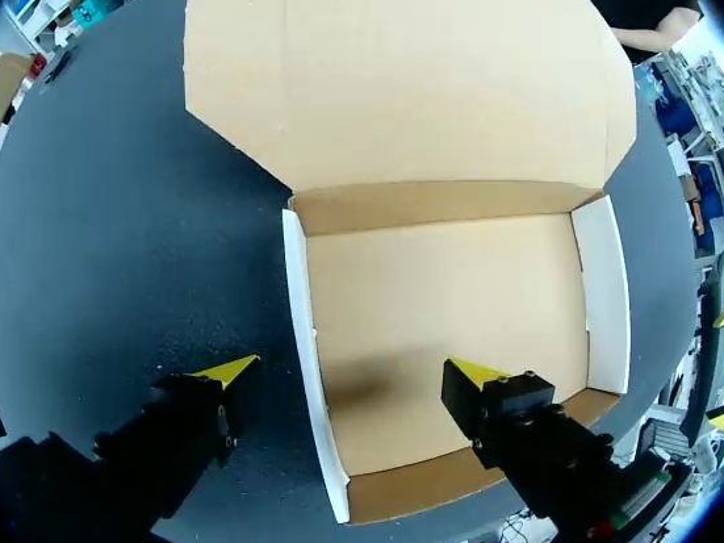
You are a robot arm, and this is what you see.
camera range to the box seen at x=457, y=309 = 13.9 cm
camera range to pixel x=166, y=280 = 12.6 cm
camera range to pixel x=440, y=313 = 13.8 cm
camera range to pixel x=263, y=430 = 12.4 cm
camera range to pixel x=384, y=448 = 12.7 cm
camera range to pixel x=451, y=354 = 13.7 cm
